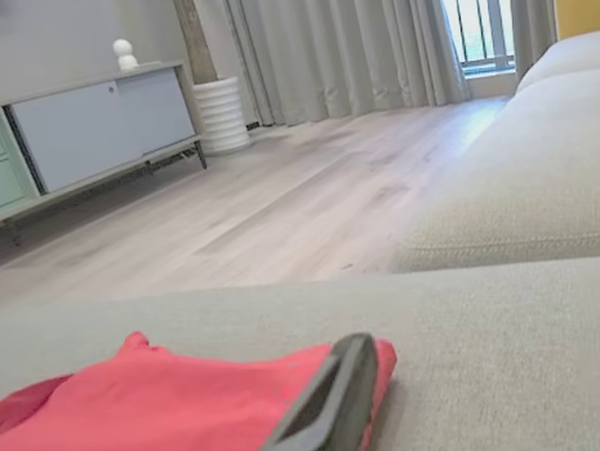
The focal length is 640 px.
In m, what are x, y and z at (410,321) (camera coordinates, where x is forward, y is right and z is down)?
(0.398, 0.067, 0.059)

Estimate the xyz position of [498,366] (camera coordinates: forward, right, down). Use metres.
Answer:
(0.314, 0.100, 0.072)

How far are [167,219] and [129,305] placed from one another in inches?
80.27

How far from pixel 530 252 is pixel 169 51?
3463 millimetres

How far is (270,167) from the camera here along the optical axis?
3.118 meters

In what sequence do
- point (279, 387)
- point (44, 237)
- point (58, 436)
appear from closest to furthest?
point (279, 387) < point (58, 436) < point (44, 237)

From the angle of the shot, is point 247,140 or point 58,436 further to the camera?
point 247,140

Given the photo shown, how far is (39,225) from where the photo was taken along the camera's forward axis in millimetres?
2927

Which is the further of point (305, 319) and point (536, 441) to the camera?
point (305, 319)

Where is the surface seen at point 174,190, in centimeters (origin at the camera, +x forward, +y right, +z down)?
(304.2, -50.9, -14.0)

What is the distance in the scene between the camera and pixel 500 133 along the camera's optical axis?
0.983m

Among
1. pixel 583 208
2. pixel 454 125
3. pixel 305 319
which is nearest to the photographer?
pixel 305 319

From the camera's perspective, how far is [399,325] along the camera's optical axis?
394 mm

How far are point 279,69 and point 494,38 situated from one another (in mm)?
1351

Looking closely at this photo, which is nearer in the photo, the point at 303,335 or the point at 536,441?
the point at 536,441

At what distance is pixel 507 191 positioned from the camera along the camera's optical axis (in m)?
0.687

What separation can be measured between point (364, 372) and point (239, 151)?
3.602 meters

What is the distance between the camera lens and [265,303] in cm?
50.5

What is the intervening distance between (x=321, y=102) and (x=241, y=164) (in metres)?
1.104

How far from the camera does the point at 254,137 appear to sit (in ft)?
13.437

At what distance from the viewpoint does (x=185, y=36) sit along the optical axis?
12.158 ft

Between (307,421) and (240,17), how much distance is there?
14.348ft

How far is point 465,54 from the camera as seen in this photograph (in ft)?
12.768
